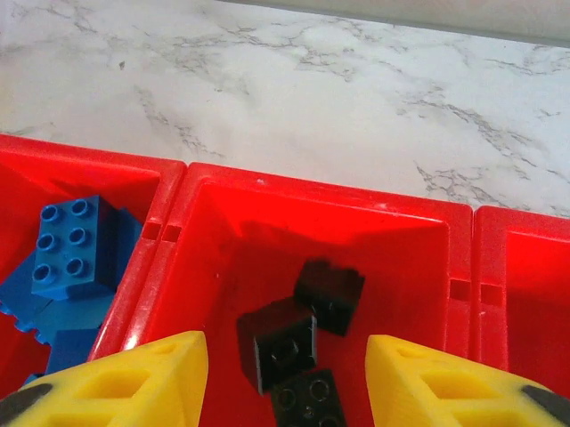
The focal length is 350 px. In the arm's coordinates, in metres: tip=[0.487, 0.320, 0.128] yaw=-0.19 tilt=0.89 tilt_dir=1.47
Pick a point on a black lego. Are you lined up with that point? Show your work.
Black lego: pixel (278, 342)
Where the gripper would land if it went straight down: (305, 367)
Offset right in the image ~ -0.011 m
Offset up in the image ~ 0.009 m
Image right, in the arm's axes = (cos(yaw), sin(yaw)) = (cos(-0.19), sin(-0.19)) = (0.982, -0.189)
Image up, in the arm's axes = (-sin(yaw), cos(yaw)) = (0.189, 0.982)
Move = offset right * image right + offset up * image up = -0.011 * (0.982, -0.189) + 0.009 * (0.189, 0.982) = (-0.009, 0.011) m
Target = tip + move = (0.487, 0.320) + (-0.009, 0.011) = (0.478, 0.331) m
Distance to move = sqrt((-0.009)**2 + 0.011**2) = 0.014 m
Lined up (within 0.02 m)? 0.014 < 0.02, so yes
